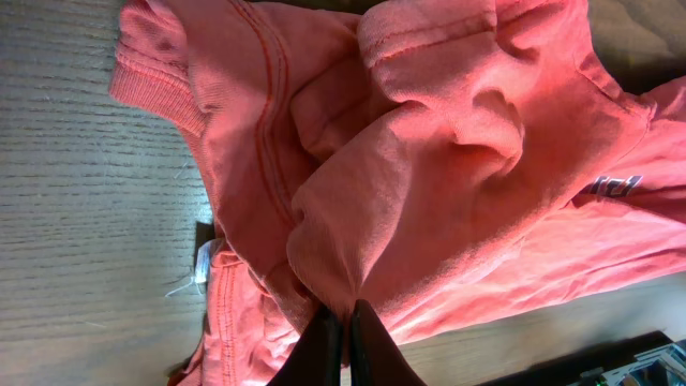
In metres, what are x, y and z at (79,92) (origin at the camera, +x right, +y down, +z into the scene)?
(-0.097, -0.037, 0.125)

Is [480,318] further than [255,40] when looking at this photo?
Yes

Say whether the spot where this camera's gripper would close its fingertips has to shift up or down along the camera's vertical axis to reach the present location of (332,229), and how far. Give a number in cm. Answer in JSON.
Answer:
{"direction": "up", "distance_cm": 2.2}

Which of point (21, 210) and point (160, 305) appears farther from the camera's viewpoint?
point (160, 305)

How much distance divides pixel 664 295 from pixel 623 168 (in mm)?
352

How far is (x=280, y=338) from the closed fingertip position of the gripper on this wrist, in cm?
14.1

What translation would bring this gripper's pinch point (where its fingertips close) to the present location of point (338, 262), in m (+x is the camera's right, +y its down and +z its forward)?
(-0.001, -0.013, 0.009)

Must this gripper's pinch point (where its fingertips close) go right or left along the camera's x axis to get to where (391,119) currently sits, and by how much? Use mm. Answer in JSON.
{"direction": "right", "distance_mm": 19}

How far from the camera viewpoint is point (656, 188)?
0.276m

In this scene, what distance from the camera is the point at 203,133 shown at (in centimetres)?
13.7

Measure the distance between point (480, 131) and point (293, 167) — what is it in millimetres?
88

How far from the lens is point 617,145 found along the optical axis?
0.663 ft

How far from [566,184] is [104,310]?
26.1cm

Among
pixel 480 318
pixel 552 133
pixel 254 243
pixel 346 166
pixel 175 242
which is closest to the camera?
pixel 346 166

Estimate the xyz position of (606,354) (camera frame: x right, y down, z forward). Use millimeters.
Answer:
(384, 237, 508)

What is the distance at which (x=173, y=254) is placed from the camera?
0.176 meters

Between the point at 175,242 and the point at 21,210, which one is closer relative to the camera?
the point at 21,210

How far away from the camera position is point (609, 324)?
45.7cm

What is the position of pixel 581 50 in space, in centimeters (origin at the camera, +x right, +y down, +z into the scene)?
(12.4, -7.5, 18.2)

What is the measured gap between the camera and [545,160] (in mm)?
195

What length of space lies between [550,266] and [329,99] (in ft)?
0.855

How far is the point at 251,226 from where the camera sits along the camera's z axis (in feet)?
0.492

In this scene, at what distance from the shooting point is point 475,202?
0.184 m

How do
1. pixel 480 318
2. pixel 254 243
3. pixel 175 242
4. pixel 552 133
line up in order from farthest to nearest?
pixel 480 318 > pixel 552 133 > pixel 175 242 > pixel 254 243

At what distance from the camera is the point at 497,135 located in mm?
167

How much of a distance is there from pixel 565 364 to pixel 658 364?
19.7cm
